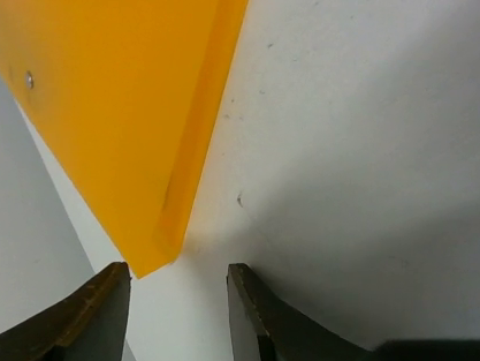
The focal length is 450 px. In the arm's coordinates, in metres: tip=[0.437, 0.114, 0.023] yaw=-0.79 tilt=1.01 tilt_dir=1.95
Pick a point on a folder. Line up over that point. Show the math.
Folder: at (100, 68)
Spot straight below the gripper: (220, 254)
Error right in the image: about -0.067 m
Error up in the image: about 0.053 m
Image right, in the arm's axes = (cos(yaw), sin(yaw)) = (cos(-0.79), sin(-0.79)) = (0.704, -0.710)
Image up, in the arm's axes = (-sin(yaw), cos(yaw)) = (0.710, 0.704)
Move = error right * image right + error up * image up = -0.067 * (0.704, -0.710) + 0.053 * (0.710, 0.704) = (-0.010, 0.085) m
Goal = tip + move = (0.437, 0.114) + (-0.010, 0.085) = (0.427, 0.199) m
Length of the move = sqrt((-0.010)^2 + 0.085^2) = 0.086 m
Lined up before the move (within 0.02 m)? 0.086 >= 0.02, so no
